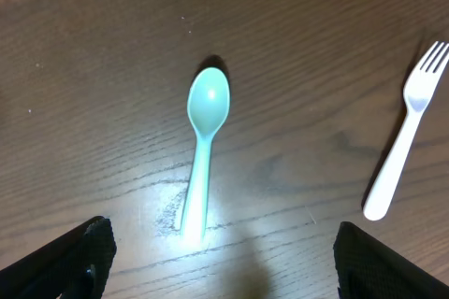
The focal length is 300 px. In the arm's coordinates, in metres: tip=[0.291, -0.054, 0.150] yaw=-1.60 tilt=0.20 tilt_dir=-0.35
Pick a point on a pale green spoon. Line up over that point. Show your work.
Pale green spoon: at (202, 153)
Going straight down, the gripper lands at: (208, 132)
Error right in the image ≈ -0.005 m
Error up in the image ≈ -0.019 m
Image right, in the arm's axes = (cos(yaw), sin(yaw)) = (cos(-1.60), sin(-1.60)) = (-0.029, -1.000)
Image up, in the arm's axes = (-sin(yaw), cos(yaw)) = (1.000, -0.029)
Move = error right · image right + error up · image up = -0.005 · (-0.029, -1.000) + (-0.019) · (1.000, -0.029) = (-0.019, 0.006) m
Goal = tip + move = (0.291, -0.054) + (-0.019, 0.006) = (0.272, -0.048) m
Length of the move = √((-0.019)² + 0.006²) = 0.01992 m
Lined up already (within 0.02 m)? 0.01992 < 0.02, so yes
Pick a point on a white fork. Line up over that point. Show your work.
White fork: at (405, 139)
Going straight down, the gripper lands at: (208, 132)
Error right in the image ≈ 0.164 m
Error up in the image ≈ -0.009 m
Image right, in the arm's axes = (cos(yaw), sin(yaw)) = (cos(-1.60), sin(-1.60)) = (-0.029, -1.000)
Image up, in the arm's axes = (-sin(yaw), cos(yaw)) = (1.000, -0.029)
Move = error right · image right + error up · image up = 0.164 · (-0.029, -1.000) + (-0.009) · (1.000, -0.029) = (-0.014, -0.164) m
Goal = tip + move = (0.291, -0.054) + (-0.014, -0.164) = (0.277, -0.218) m
Length of the move = √((-0.014)² + (-0.164)²) = 0.165 m
Lined up already (within 0.02 m)? 0.165 ≥ 0.02, so no
